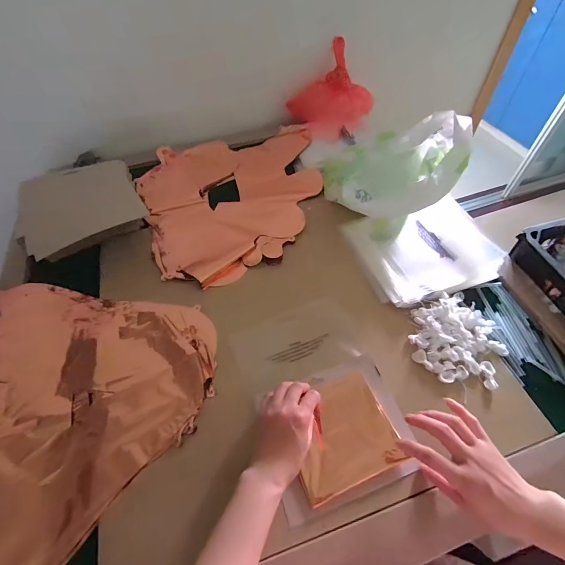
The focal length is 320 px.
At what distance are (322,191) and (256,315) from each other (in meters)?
0.34

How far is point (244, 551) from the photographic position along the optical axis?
1.048 ft

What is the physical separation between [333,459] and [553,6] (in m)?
2.38

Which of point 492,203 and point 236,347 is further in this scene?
point 492,203

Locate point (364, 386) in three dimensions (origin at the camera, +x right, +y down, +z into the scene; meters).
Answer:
(0.120, 0.152, 0.472)

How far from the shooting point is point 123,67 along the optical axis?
0.72m

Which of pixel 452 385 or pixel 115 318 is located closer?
pixel 452 385

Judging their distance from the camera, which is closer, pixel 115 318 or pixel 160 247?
pixel 115 318

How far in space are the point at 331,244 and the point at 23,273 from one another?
588 millimetres

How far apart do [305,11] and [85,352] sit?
0.89 m

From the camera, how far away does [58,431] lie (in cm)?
45.5

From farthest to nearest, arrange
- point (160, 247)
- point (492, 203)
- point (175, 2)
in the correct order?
point (492, 203)
point (175, 2)
point (160, 247)

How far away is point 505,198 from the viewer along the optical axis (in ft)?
5.89

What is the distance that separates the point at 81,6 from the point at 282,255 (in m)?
0.64

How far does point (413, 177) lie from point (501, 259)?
233 mm

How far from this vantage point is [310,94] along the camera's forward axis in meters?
0.86

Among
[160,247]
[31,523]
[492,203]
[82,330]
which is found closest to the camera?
[31,523]

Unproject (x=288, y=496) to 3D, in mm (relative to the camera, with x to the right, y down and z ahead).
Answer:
(7, 265, 399)

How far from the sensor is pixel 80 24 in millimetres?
649

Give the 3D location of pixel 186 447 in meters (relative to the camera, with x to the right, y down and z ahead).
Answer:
(-0.131, 0.224, 0.439)

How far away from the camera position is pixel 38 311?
57.8 cm

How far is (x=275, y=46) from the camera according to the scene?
2.639 ft

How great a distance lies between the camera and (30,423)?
458 millimetres
